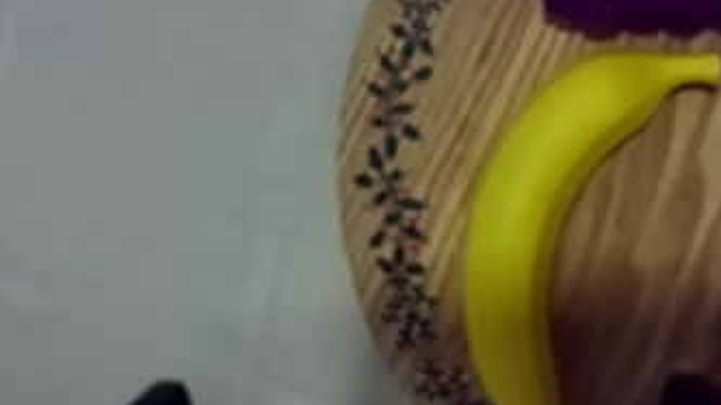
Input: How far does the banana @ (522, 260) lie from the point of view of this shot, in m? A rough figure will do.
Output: 0.29 m
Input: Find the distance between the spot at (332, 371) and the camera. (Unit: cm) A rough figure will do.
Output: 36 cm
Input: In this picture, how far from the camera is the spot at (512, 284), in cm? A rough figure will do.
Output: 30 cm
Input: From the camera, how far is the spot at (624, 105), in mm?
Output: 288 mm
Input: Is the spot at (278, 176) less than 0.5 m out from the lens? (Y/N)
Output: Y
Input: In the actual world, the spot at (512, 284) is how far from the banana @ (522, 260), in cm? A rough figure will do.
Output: 1 cm
